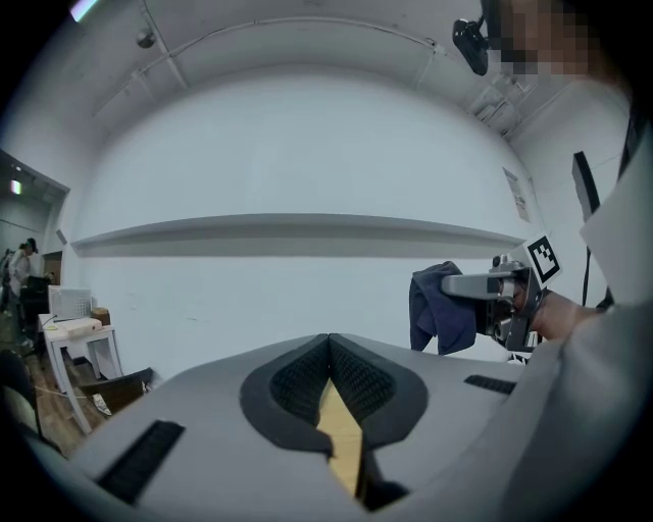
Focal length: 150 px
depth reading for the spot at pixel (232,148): 62.2cm
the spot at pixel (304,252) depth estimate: 74.8cm
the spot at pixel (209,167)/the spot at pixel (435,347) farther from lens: the spot at pixel (435,347)
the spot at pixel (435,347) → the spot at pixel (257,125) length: 164.9cm
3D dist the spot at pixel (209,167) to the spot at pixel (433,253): 132.6cm
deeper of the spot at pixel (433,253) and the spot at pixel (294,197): the spot at pixel (433,253)
